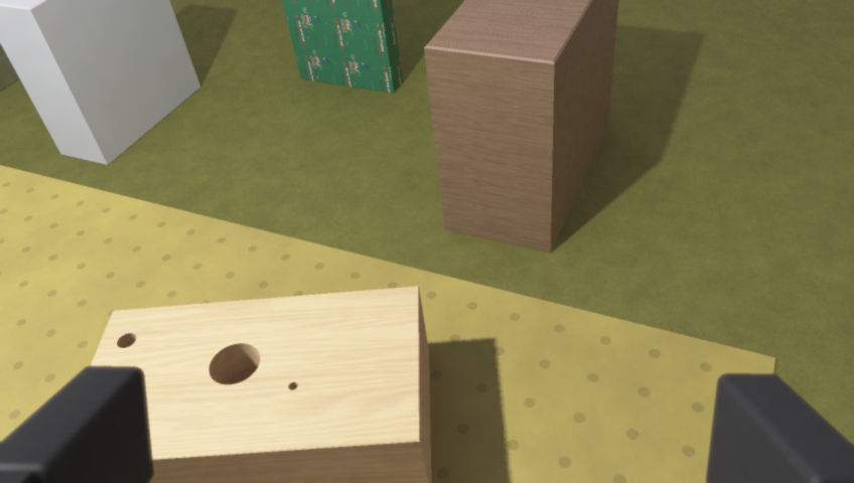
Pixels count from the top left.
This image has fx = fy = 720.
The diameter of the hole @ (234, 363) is 1.1 inches.
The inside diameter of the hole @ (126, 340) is 0.4 inches.
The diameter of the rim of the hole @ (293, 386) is 0.2 inches.
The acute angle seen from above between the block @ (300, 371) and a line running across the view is 1 deg.
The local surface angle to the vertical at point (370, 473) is 0 deg.
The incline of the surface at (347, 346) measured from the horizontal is 0 deg.
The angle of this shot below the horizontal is 42 deg.
